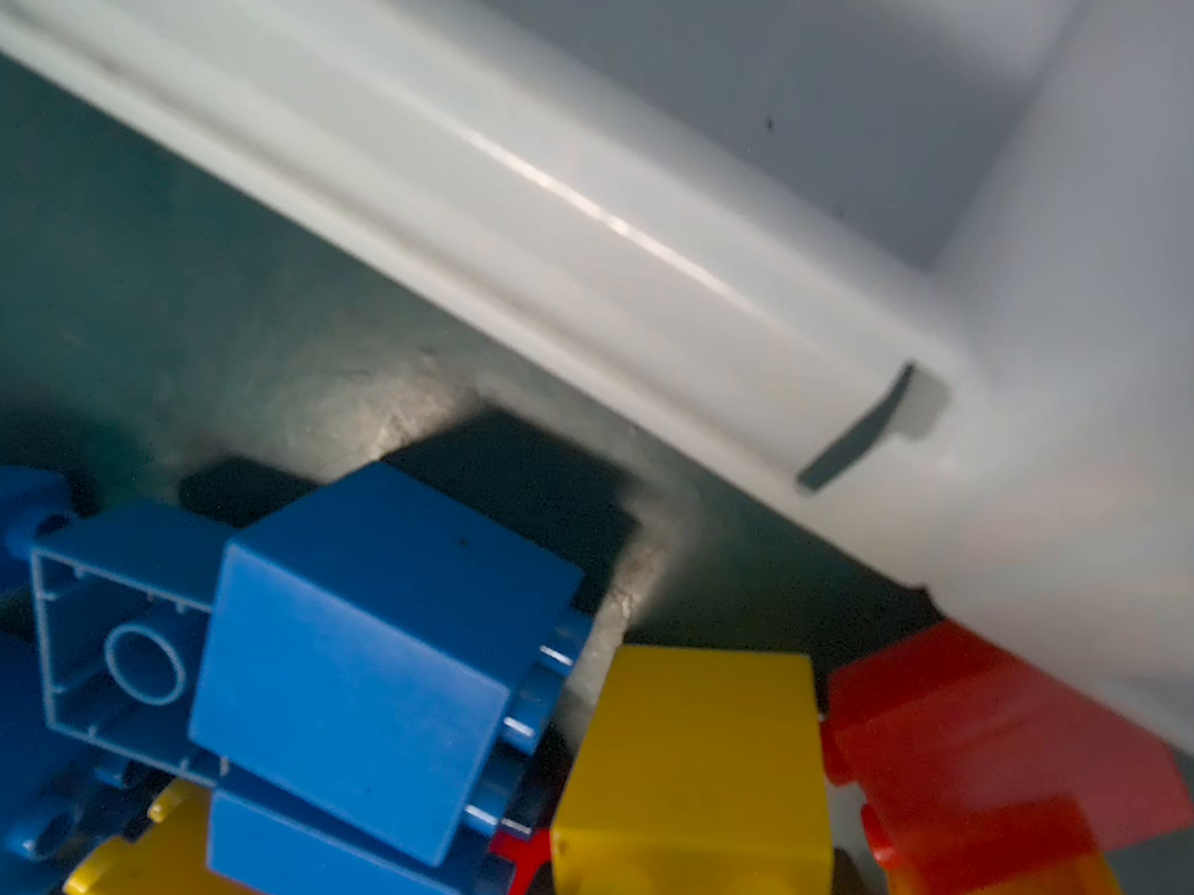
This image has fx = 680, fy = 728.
For the blue lego at (397, 625), is its width over 8 cm?
a: Yes b: No
Answer:
b
Camera distance of the blue brick at (127, 570)?
a: 9.8 cm b: 6.1 cm c: 15.8 cm d: 25.5 cm
Answer:
a
distance camera the yellow lego at (694, 832)
a: 4.0 cm b: 15.3 cm c: 7.8 cm
Answer:
c
Kindly provide the distance between the blue lego at (397, 625) and the blue brick at (127, 570).
a: 4.8 cm b: 6.9 cm
Answer:
a
